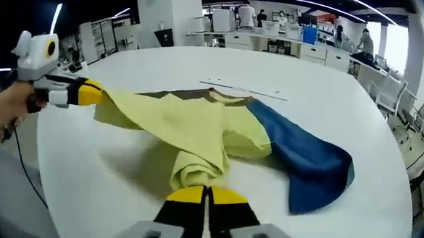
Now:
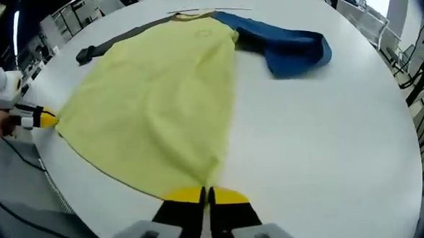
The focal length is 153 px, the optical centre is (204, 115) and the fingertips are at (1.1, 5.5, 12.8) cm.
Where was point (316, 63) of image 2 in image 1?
[336, 196]
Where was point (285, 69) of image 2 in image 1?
[305, 202]
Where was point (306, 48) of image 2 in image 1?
[332, 175]
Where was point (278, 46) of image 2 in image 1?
[306, 174]
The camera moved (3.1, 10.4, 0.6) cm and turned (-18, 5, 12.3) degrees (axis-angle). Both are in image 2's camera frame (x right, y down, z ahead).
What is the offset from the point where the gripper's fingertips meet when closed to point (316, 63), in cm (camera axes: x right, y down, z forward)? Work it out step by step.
Same point in image 1: (336, 196)
Lens distortion: too large to triangulate
Depth by eye: about 17.2 cm
Right of the camera: about 16.6 cm
Down from the camera: about -7.8 cm
From the fingertips = (right, down, depth) - fingertips = (16.6, -7.8, 17.2) - (1.1, 5.5, 12.8) = (15.5, -13.3, 4.4) cm
Between the fingers? no
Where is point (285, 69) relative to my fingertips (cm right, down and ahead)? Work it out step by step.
Same point in image 1: (305, 202)
Lens distortion: too large to triangulate
Depth by eye: about 18.3 cm
Right of the camera: about 11.2 cm
Down from the camera: about -6.4 cm
From the fingertips = (right, down, depth) - fingertips = (11.2, -6.4, 18.3) - (1.1, 5.5, 12.8) = (10.1, -11.9, 5.5) cm
Between the fingers? no
